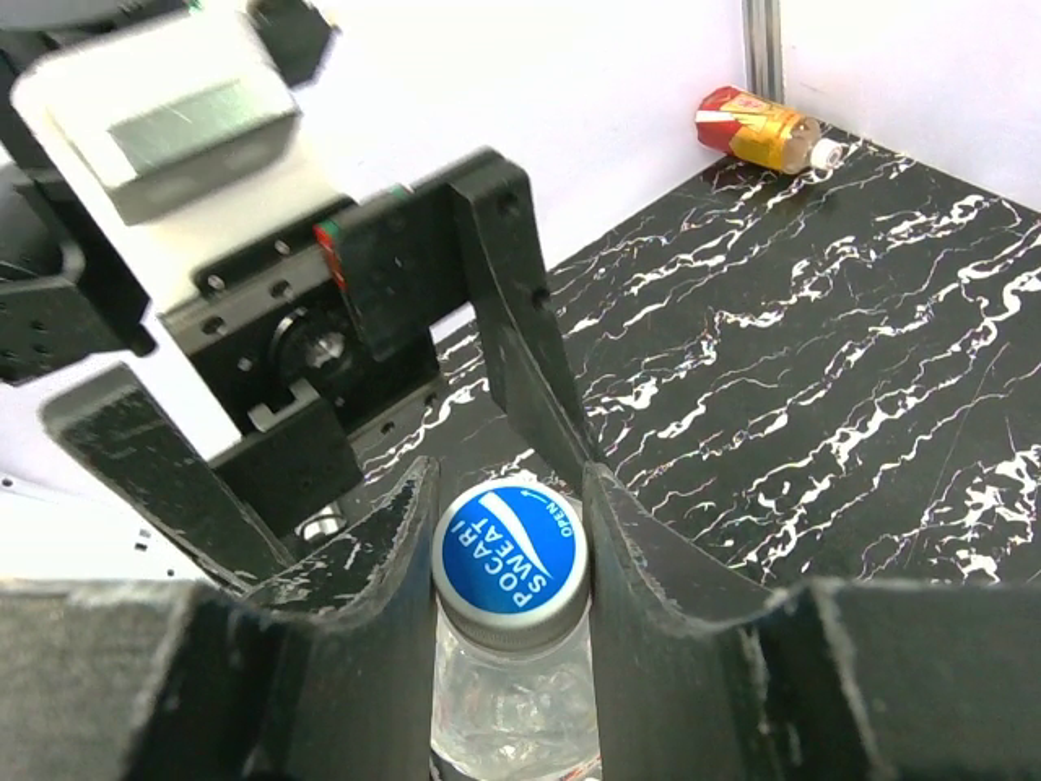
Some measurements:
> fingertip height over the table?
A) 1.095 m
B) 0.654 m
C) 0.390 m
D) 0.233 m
C)
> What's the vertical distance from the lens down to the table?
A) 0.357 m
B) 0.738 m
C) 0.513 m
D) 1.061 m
C)
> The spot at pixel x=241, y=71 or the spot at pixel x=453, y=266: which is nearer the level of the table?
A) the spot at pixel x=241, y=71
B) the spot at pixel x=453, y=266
B)
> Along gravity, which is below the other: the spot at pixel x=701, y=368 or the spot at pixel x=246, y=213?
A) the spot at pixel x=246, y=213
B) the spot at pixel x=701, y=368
B)
